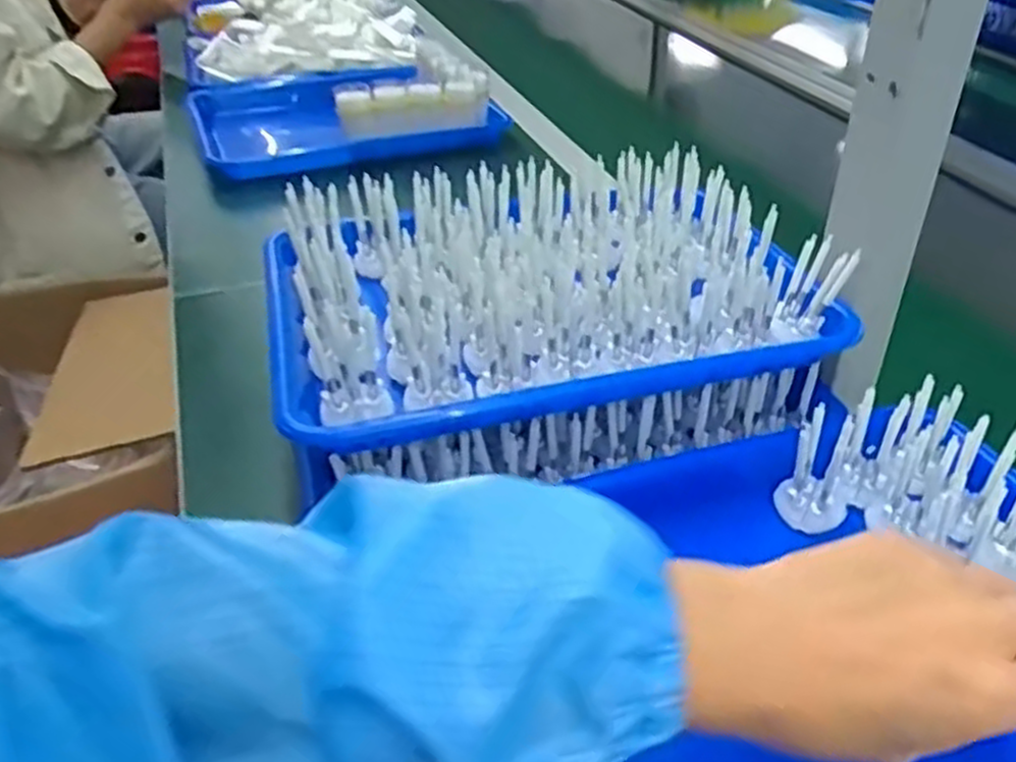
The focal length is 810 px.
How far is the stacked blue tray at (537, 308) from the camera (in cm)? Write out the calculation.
Edge pixels: (306, 356), (859, 253)
Real size ~ 35.5 cm
Apparent size = sqrt((859 - 306)**2 + (356 - 253)**2) = 563 px
Depth = focal length * real size / apparent size = 810 * 35.5 / 563 = 51.1 cm
